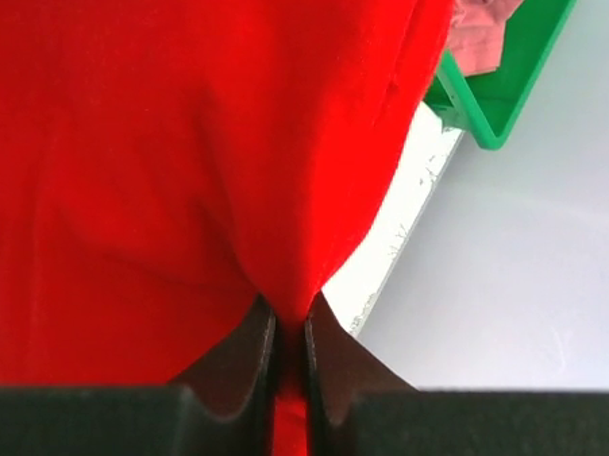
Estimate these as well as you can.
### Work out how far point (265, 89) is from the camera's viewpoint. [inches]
roughly 5.0 in

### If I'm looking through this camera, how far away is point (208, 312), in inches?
roughly 5.6 in

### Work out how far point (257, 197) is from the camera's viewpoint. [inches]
roughly 4.9 in

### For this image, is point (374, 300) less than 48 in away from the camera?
yes

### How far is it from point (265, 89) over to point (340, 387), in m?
roughly 0.076 m

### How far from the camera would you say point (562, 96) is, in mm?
roughly 499 mm

